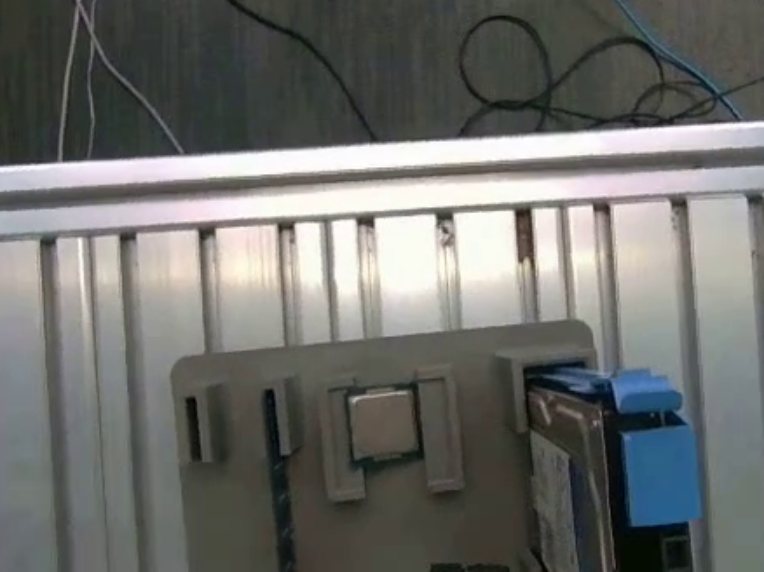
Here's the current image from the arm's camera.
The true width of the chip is 33 mm.
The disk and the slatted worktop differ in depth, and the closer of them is the disk.
